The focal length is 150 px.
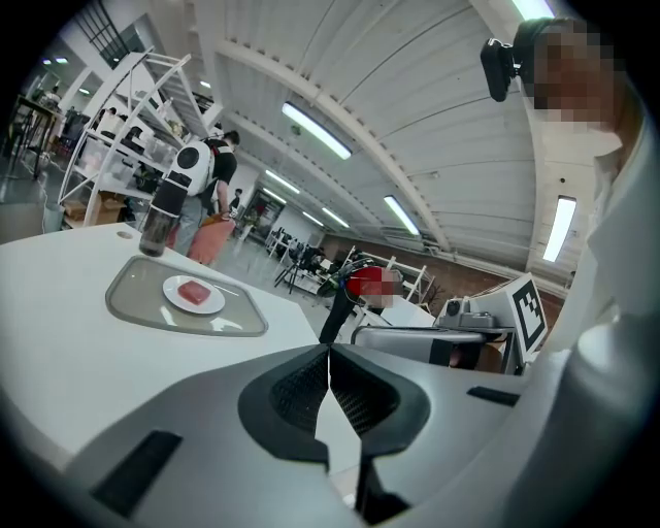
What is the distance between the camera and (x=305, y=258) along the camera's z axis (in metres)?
4.11

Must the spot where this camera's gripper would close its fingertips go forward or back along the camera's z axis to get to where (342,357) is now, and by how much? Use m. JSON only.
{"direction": "back", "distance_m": 0.021}

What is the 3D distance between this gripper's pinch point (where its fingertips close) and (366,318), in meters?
1.37

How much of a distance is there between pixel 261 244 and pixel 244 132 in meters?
3.29

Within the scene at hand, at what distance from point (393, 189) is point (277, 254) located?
3705 mm

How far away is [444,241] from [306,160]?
3863 mm

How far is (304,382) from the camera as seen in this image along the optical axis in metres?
0.07

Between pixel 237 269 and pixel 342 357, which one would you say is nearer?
pixel 342 357

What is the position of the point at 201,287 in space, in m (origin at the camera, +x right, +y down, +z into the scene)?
(-0.323, 0.058, 0.328)

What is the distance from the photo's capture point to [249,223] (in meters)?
4.63

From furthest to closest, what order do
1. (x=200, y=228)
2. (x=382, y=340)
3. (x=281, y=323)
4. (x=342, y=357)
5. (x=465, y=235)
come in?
(x=465, y=235) → (x=200, y=228) → (x=281, y=323) → (x=382, y=340) → (x=342, y=357)

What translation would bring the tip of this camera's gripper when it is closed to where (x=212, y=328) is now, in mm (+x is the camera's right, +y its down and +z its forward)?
(-250, 80, 157)

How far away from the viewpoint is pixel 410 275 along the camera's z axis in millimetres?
3739

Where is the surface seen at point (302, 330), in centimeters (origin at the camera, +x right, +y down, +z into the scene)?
(-8.8, 21.9, 49.0)

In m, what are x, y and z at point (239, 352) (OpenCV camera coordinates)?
(-0.177, 0.174, 0.260)

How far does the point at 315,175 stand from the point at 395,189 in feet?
6.58

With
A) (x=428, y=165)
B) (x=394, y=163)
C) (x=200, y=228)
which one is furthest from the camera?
(x=394, y=163)

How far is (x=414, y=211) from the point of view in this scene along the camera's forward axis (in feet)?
10.02

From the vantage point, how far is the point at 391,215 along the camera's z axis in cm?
381.4

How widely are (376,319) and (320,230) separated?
4167mm

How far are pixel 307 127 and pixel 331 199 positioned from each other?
9.438 feet

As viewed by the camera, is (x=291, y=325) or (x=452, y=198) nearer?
(x=291, y=325)

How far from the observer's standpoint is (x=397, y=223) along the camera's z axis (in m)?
4.02

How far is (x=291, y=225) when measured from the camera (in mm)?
4872

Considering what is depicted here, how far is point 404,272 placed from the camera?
12.751 ft

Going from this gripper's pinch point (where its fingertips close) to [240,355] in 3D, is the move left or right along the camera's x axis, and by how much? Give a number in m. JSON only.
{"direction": "left", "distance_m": 0.180}

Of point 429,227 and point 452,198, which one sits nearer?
point 452,198
